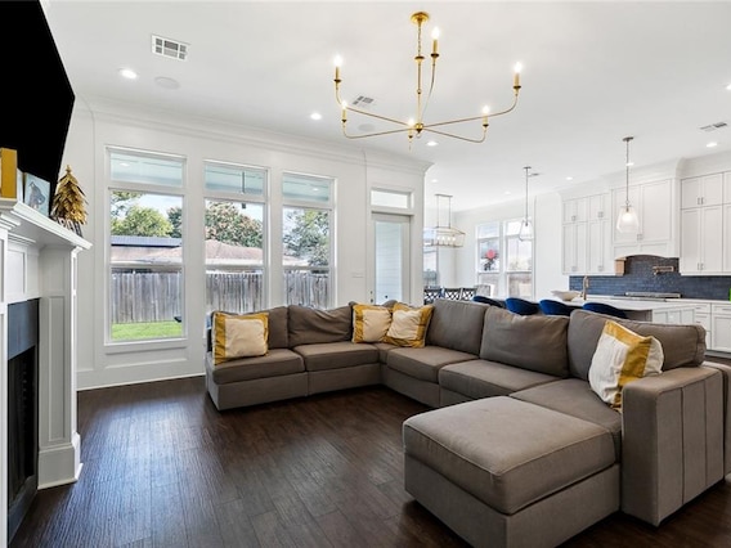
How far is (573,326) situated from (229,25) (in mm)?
3374

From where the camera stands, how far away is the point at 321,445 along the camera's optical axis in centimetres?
274

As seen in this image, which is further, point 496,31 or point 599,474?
point 496,31

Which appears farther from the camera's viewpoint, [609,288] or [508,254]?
[508,254]

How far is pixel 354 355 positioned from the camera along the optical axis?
397 centimetres

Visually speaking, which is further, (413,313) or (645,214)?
(645,214)

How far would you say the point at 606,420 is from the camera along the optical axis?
198 centimetres

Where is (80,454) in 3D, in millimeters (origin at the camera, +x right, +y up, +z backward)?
(-1933, -1228, -2580)

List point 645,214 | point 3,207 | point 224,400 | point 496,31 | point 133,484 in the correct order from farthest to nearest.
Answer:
point 645,214, point 224,400, point 496,31, point 133,484, point 3,207

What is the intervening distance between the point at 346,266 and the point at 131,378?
118 inches

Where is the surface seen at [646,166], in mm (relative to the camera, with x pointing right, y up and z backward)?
(4717, 1798, -6352)

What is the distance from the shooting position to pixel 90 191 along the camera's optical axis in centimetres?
410

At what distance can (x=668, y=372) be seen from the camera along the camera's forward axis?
2.10 m

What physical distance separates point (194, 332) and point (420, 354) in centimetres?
278

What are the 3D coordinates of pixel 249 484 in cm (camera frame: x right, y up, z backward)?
(-69, -125, -225)

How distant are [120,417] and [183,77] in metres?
3.15

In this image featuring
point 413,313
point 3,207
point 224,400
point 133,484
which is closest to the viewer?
point 3,207

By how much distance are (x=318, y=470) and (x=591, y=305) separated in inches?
137

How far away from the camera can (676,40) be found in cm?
291

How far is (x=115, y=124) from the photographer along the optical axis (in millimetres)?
4214

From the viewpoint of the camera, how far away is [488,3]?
8.32 ft

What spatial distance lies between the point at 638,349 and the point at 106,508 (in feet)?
9.82

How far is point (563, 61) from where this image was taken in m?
3.21
